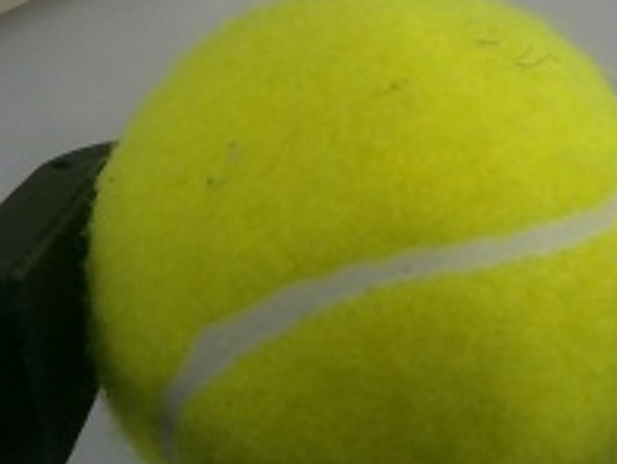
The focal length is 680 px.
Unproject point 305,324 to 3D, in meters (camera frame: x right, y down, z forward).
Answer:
(0.000, 0.008, 0.061)

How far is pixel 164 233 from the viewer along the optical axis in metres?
0.07

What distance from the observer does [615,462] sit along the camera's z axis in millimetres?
68

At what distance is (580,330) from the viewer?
6.3 cm

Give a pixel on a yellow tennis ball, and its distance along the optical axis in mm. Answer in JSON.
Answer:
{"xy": [386, 280], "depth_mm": 60}

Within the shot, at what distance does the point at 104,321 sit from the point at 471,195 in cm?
4.1

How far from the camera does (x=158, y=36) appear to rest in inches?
4.74

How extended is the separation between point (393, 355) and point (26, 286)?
38 mm

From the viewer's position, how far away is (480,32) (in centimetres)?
6.9

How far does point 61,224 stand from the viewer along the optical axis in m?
0.08

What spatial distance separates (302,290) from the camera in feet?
0.20

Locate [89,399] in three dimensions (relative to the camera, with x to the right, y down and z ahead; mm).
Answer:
(-27, 21, 85)

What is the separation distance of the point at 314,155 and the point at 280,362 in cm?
1.9

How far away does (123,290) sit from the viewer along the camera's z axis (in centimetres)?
7.2

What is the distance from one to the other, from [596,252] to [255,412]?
0.04m
